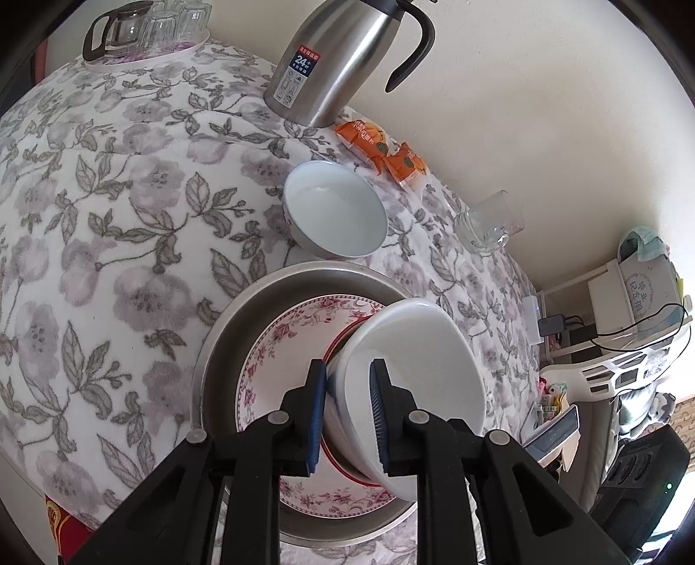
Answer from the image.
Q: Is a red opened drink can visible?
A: nope
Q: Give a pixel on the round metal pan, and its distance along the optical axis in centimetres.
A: (x=234, y=321), 16 centimeters
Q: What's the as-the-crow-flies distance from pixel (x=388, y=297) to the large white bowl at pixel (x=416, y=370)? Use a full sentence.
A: Measured in 3D, the distance from pixel (x=388, y=297) to the large white bowl at pixel (x=416, y=370) is 9 centimeters.
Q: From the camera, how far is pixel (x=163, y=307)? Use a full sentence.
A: From the viewpoint of this photo, pixel (x=163, y=307) is 18 centimeters away.
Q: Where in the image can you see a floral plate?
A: (x=286, y=343)
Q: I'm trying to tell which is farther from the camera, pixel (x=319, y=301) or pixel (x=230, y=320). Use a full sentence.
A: Looking at pixel (x=319, y=301) and pixel (x=230, y=320), the one further back is pixel (x=319, y=301).
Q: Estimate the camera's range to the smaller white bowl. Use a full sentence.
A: In camera coordinates, the smaller white bowl has a depth of 27 centimeters.
